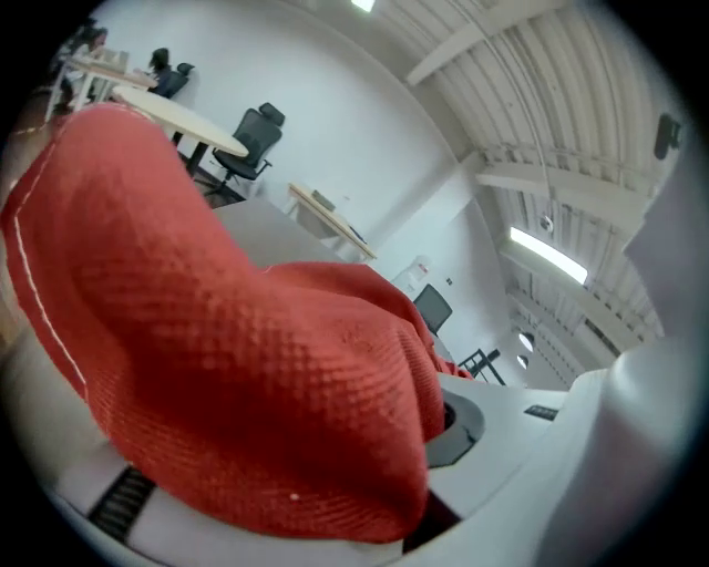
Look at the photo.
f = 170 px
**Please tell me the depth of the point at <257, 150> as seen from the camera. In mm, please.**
1463 millimetres

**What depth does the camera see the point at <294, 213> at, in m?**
2.103 metres

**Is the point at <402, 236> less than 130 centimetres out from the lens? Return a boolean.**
false

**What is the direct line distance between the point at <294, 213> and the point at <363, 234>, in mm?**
1042 millimetres

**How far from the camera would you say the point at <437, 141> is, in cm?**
176.8 centimetres

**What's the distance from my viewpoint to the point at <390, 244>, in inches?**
92.8 inches

